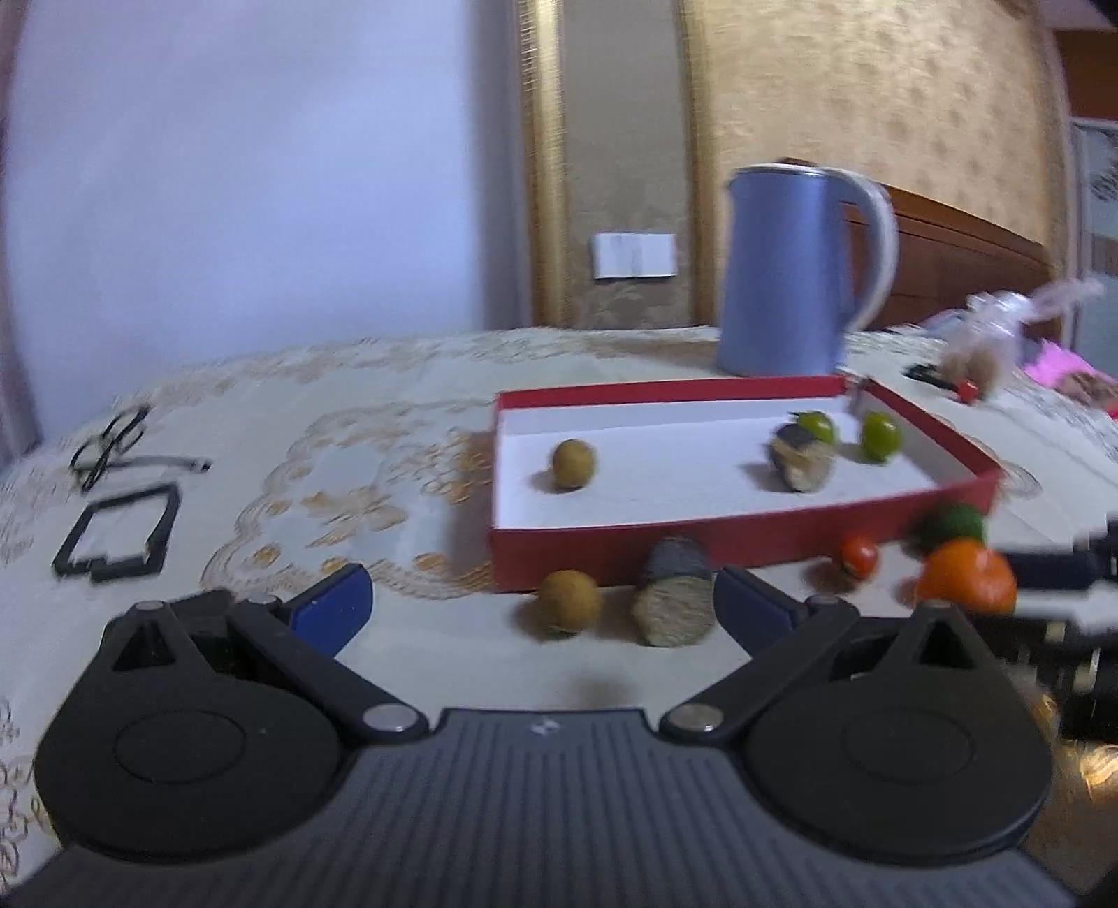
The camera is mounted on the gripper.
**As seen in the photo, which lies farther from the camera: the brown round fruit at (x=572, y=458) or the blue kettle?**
It's the blue kettle.

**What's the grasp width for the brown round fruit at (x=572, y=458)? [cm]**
roughly 2.6cm

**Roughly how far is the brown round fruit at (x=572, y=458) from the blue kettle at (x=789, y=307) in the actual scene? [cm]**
Somewhere around 32.0cm.

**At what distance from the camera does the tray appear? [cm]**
It's about 35.4cm away.

